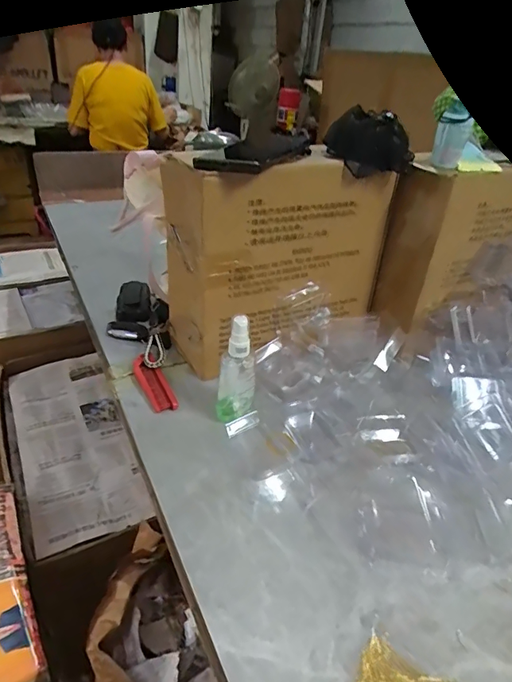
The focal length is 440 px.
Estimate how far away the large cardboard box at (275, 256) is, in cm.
62.1
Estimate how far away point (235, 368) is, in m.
0.489
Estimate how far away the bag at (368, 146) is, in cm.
53.8
